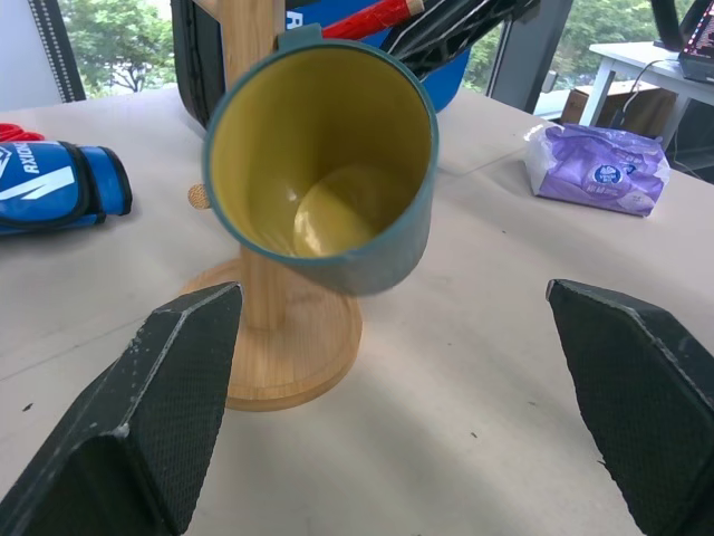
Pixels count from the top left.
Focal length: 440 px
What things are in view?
Mug, wooden stand, purple pack, blue pouch, blue container with tools, tables, laptop, windows, gripper jaws.
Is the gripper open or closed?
The gripper is open.
Tell me which of pixel (640, 347) and pixel (548, 239) sits nearer to the lens.
pixel (640, 347)
Looking at this photo, what's the depth of the purple tissue pack located at (597, 168) (inches)? Just the number.
16.6
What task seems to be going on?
The gripper seems to be taking a mug off a wooden stand or hanging it there.
